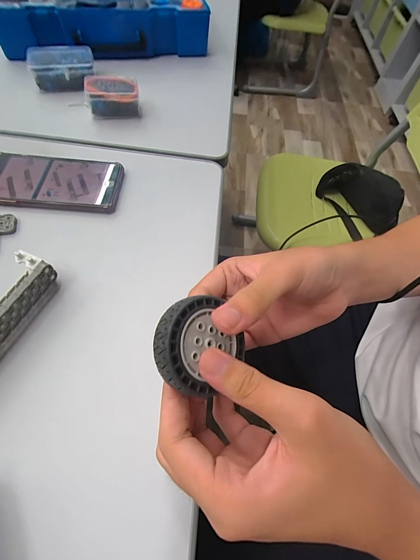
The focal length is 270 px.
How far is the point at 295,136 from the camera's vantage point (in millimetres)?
1406

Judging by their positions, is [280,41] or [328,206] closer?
[328,206]

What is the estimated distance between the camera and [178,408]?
6.31 inches

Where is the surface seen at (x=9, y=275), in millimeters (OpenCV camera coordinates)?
(-205, -4, 273)

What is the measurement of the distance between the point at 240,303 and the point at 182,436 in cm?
8.3

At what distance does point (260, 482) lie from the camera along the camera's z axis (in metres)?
0.130

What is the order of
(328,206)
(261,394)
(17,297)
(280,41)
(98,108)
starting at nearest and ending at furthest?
(261,394)
(17,297)
(98,108)
(328,206)
(280,41)

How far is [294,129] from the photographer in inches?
56.58

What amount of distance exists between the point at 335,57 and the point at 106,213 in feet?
7.612

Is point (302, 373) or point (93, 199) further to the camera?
point (302, 373)

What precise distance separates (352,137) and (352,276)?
61.54 inches

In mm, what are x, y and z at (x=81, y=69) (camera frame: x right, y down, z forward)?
(-196, -322, 409)

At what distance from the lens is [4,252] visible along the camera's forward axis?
0.912ft

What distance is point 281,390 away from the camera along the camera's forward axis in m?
0.146

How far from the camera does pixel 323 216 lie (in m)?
0.727

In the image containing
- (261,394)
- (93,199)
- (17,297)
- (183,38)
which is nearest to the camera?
(261,394)

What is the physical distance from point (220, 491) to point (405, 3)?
231.0 centimetres

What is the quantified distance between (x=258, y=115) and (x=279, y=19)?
393 mm

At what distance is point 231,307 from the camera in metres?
0.166

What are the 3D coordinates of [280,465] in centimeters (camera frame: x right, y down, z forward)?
(3.6, 9.4, 13.5)

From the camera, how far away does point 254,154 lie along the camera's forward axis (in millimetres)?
1337

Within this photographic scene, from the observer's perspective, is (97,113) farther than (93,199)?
Yes
